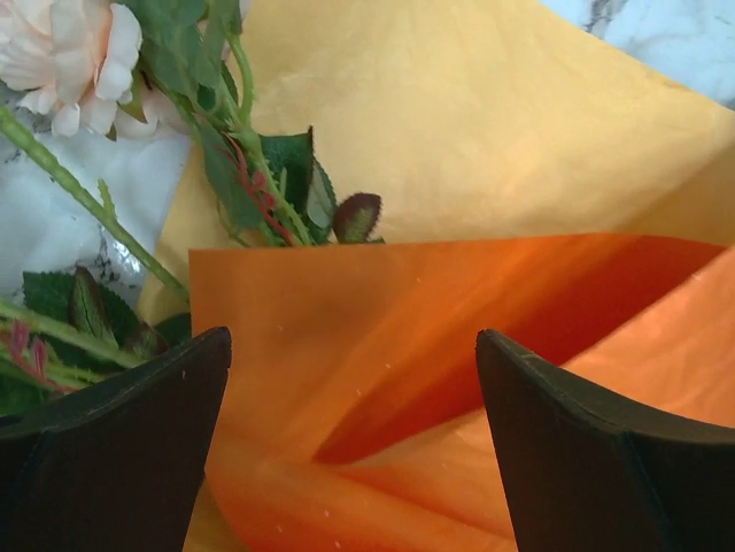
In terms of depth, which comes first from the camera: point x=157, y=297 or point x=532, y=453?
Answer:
point x=532, y=453
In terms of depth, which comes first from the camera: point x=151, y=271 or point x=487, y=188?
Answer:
point x=151, y=271
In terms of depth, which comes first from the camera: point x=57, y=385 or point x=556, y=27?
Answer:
point x=57, y=385
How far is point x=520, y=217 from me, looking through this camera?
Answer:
~9.5 inches
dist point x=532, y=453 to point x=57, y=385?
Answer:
~6.1 inches
